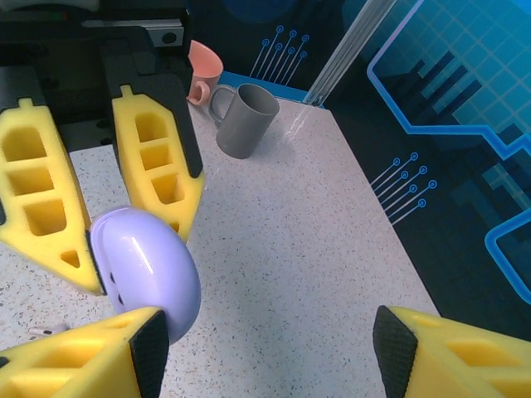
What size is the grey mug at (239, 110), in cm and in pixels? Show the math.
Physical size ≈ 12.5 cm
Endpoints: (218, 144), (255, 86)
Size in the image = sqrt((255 - 218)^2 + (144 - 86)^2) = 69 px
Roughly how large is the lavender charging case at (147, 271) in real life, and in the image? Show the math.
Physical size ≈ 4.6 cm
Endpoints: (116, 209), (180, 337)
Size in the image = sqrt((180 - 116)^2 + (337 - 209)^2) = 143 px
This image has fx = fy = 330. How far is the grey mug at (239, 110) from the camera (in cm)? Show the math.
Distance = focal length * physical size / size in the image = 330 * 12.5 / 69 = 59.8 cm
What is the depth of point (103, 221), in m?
0.103
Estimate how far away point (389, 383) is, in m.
0.084
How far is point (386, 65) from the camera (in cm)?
75.1
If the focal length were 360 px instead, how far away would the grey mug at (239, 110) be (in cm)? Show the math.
Distance = focal length * physical size / size in the image = 360 * 12.5 / 69 = 65.2 cm
